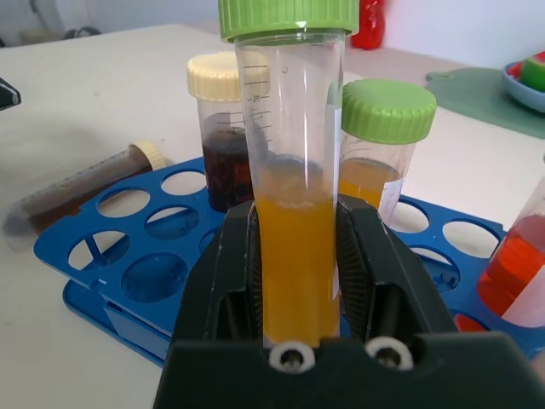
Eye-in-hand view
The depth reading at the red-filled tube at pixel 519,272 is 119mm.
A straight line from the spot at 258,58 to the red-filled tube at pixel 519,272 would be 116mm long.
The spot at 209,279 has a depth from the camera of 69mm.
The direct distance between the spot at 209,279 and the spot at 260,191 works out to 32mm.
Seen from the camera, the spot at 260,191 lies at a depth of 93mm.
